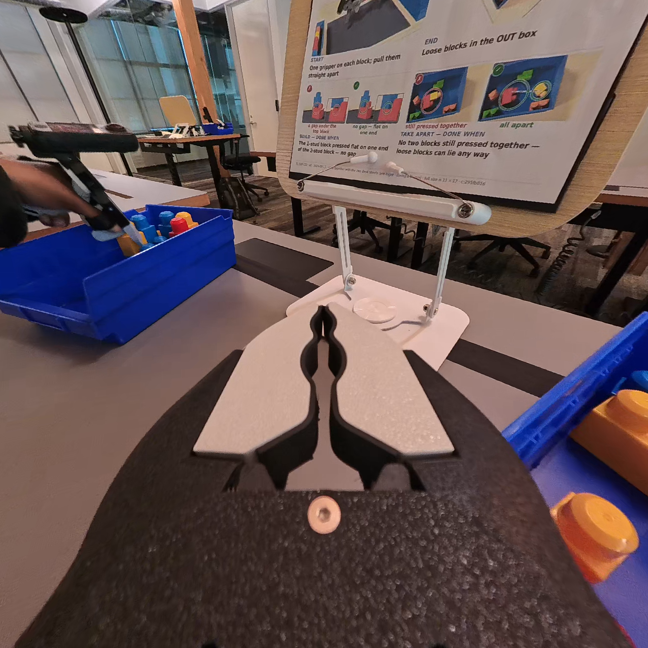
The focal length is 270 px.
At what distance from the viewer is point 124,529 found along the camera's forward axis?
0.167ft

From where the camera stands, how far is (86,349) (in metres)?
0.357

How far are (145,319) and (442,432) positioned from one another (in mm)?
422

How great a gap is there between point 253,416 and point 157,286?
391mm

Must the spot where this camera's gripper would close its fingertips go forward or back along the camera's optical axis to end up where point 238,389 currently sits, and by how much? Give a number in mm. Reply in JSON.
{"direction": "back", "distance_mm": 64}

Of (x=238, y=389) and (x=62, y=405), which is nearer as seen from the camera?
(x=238, y=389)

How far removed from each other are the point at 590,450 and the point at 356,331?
0.259 metres

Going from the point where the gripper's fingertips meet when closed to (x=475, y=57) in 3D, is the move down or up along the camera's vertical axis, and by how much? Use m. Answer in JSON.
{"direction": "up", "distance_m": 0.197}

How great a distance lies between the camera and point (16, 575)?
0.585 feet

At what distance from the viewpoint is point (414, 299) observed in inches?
16.40

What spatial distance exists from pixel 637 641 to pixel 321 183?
1.330 feet

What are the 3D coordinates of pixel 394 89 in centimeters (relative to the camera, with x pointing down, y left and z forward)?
(-21.8, -6.5, 25.3)

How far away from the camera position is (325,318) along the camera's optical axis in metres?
0.119

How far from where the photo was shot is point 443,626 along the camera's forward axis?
0.125ft

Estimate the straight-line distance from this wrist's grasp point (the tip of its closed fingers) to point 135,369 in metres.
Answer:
0.297

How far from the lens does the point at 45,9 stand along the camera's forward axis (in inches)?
107.29

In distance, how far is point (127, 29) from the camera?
4759 mm

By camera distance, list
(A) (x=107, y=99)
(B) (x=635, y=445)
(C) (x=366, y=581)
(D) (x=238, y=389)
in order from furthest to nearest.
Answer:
(A) (x=107, y=99)
(B) (x=635, y=445)
(D) (x=238, y=389)
(C) (x=366, y=581)

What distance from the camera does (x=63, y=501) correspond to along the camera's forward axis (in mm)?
213

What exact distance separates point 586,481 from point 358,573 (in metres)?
0.269

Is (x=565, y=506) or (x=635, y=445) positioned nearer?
(x=565, y=506)

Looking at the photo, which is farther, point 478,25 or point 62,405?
point 62,405

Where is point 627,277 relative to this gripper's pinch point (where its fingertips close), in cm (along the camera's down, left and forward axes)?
(-30.0, -203.4, 167.7)

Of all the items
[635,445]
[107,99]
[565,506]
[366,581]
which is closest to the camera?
[366,581]

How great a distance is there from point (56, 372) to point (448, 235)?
1.554 ft

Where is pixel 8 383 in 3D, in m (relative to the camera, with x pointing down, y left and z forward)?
(0.069, 0.364, 0.314)

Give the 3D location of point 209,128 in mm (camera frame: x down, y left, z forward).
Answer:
(-2134, 1252, 2972)
